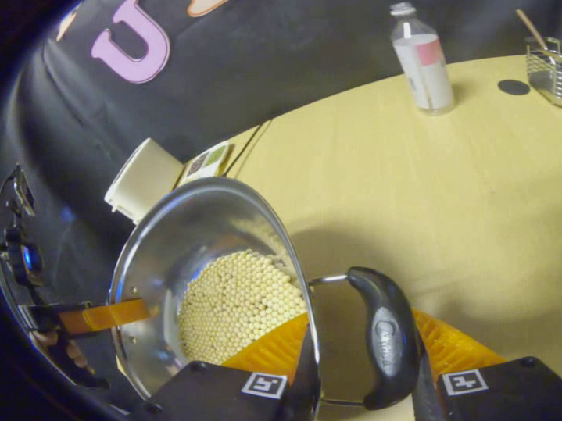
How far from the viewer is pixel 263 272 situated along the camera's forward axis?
0.739 feet

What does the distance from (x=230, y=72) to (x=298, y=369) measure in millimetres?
580

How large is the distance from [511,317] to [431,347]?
12.7 cm

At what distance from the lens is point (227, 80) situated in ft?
1.615

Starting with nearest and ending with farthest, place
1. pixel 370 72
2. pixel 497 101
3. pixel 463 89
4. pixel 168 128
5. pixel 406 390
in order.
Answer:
pixel 406 390 < pixel 497 101 < pixel 463 89 < pixel 370 72 < pixel 168 128

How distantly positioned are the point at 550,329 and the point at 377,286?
0.175 metres

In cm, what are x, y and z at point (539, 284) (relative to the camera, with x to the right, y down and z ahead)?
(20.5, 7.6, 11.4)

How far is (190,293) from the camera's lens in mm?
270

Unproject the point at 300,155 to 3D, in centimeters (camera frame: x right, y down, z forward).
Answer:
(3.0, -10.5, 41.7)

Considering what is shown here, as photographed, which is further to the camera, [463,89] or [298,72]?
[298,72]

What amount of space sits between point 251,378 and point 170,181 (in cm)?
68.9

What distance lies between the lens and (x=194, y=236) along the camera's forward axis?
0.263 metres

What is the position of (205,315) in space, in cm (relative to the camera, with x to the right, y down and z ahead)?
(-9.0, 12.4, 24.1)

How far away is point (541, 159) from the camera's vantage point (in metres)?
0.156

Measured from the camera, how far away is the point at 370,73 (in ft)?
1.375

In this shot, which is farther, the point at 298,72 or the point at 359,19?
the point at 298,72

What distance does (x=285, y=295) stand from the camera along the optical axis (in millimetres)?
199

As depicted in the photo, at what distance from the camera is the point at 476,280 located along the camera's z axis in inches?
6.24

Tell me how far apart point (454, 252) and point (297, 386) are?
0.641ft

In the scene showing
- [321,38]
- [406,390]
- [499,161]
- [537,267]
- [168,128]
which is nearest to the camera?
[406,390]

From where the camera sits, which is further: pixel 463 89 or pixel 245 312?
pixel 463 89

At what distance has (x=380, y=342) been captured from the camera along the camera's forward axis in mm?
89
